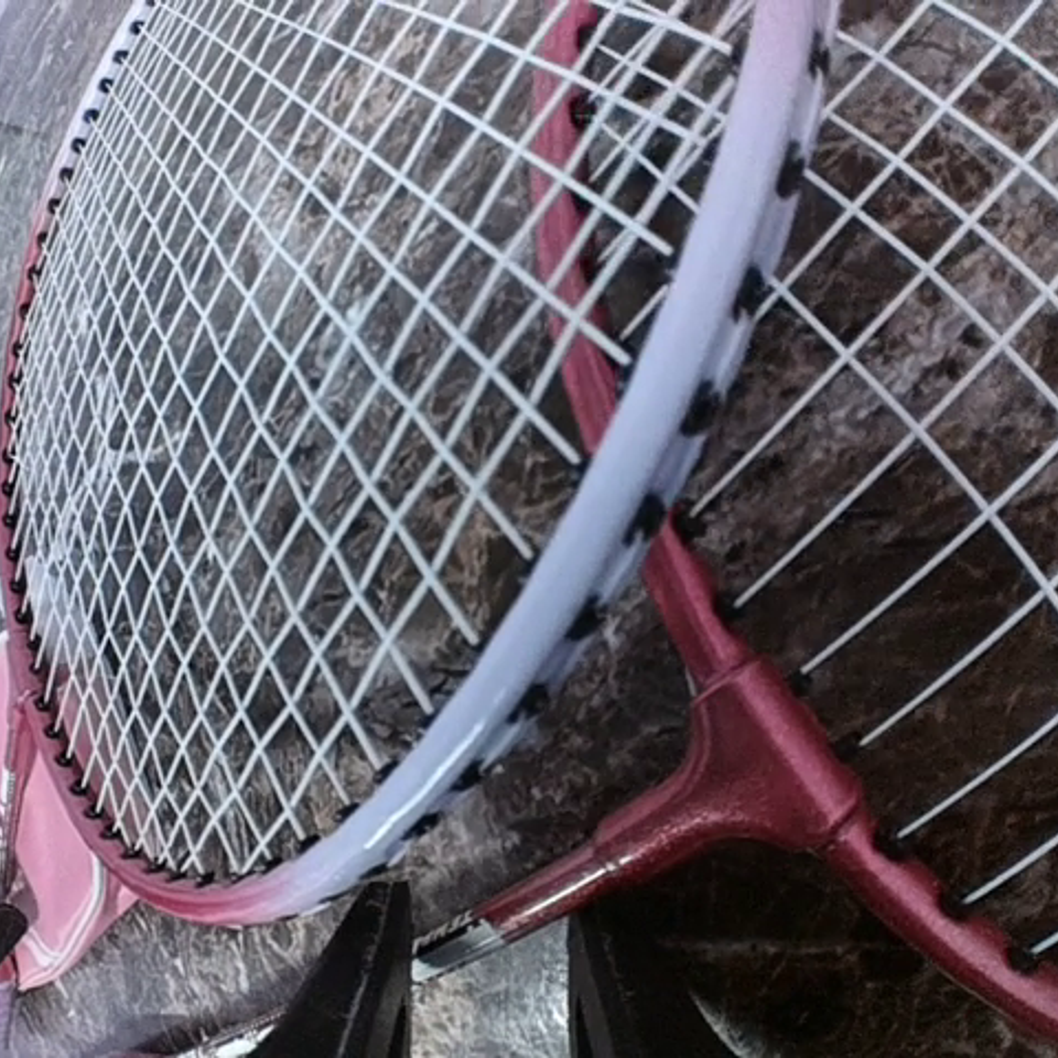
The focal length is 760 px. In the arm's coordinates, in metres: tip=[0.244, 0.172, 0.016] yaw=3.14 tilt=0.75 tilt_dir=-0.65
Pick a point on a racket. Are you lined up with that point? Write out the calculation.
Racket: pixel (946, 519)
Spot straight below the gripper: (495, 911)
Gap right in the image ≈ 0.052 m
Gap up in the image ≈ 0.053 m
Image right, in the arm's axes = (cos(yaw), sin(yaw)) = (cos(3.14), sin(3.14)) = (-1.000, 0.002)
Image up, in the arm's axes = (-sin(yaw), cos(yaw)) = (-0.002, -1.000)
Move = gap right × image right + gap up × image up = 0.052 × (-1.000, 0.002) + 0.053 × (-0.002, -1.000) = (-0.052, -0.053) m
Target = tip + move = (0.244, 0.172) + (-0.052, -0.053) = (0.192, 0.119) m
Distance to move = √((-0.052)² + (-0.053)²) = 0.074 m
Lined up (within 0.02 m)? 0.074 ≥ 0.02, so no
